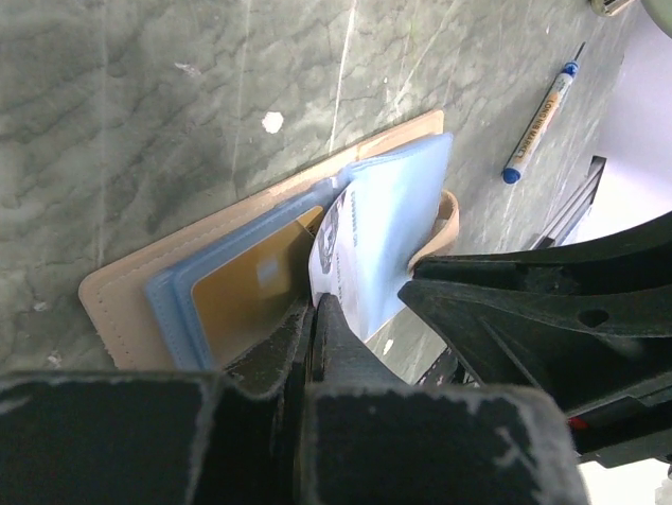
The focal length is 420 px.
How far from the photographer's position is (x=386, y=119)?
0.163m

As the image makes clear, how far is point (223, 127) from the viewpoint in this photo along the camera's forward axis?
0.363 ft

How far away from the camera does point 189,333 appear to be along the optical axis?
4.71 inches

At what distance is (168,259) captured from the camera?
4.35 inches

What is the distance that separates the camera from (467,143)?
226 millimetres

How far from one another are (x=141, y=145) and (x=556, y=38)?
0.931 ft

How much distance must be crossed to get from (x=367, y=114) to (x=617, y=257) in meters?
0.109

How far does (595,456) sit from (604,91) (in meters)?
0.412

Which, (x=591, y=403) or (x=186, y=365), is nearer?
(x=186, y=365)

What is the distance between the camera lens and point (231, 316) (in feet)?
0.425

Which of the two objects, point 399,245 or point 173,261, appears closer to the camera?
point 173,261

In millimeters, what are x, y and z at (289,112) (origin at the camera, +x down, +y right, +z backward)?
(-42, -14, -126)

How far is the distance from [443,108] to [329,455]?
0.188 meters

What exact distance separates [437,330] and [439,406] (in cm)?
16.3

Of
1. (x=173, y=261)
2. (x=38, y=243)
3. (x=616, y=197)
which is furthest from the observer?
(x=616, y=197)

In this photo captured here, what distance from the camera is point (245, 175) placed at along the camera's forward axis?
0.401 ft

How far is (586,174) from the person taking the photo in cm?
51.8

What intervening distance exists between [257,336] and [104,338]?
4.9 centimetres

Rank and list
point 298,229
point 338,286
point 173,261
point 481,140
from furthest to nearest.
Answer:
point 481,140 > point 338,286 > point 298,229 > point 173,261

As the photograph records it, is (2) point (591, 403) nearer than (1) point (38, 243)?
No

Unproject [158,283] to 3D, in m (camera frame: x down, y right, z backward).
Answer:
(0.008, -0.046, -0.108)

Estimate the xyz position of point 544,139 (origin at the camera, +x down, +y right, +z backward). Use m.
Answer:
(-0.090, 0.166, -0.329)

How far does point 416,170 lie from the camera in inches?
6.92
